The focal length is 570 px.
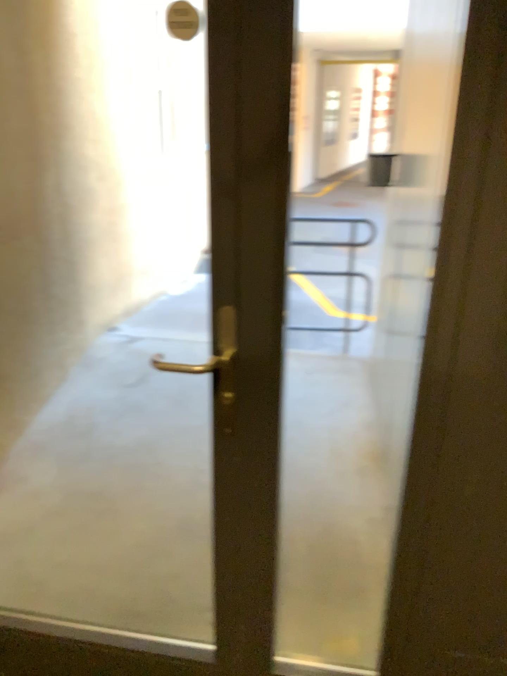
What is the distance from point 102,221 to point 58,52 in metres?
1.02

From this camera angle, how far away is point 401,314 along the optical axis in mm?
1988

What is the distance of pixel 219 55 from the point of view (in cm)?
93

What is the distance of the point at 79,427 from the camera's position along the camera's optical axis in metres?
2.86

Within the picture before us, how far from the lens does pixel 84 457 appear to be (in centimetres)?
263

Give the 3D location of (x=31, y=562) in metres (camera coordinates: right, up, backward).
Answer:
(-0.78, -0.82, -2.03)

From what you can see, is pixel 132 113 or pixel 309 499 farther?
pixel 132 113

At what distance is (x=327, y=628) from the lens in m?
1.73

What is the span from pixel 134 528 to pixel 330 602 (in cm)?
79

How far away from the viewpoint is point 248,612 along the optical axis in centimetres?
137

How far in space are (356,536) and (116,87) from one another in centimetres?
271

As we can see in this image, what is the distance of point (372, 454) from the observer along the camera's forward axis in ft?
8.71

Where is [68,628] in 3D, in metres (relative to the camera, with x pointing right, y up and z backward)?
(-0.50, -0.81, -1.54)

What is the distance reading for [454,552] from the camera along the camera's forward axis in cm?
121

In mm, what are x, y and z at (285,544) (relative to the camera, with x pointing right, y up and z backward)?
(124, -804, -2148)

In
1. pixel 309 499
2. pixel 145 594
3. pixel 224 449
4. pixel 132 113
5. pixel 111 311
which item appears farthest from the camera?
pixel 111 311

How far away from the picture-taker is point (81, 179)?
143 inches

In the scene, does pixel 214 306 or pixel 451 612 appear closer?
pixel 214 306

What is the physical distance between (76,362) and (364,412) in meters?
1.83

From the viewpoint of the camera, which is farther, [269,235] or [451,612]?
[451,612]

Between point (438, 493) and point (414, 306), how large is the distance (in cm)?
89

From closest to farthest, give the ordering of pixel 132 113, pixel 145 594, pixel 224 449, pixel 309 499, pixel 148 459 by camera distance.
pixel 224 449
pixel 145 594
pixel 309 499
pixel 148 459
pixel 132 113

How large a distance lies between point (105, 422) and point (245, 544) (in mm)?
1764
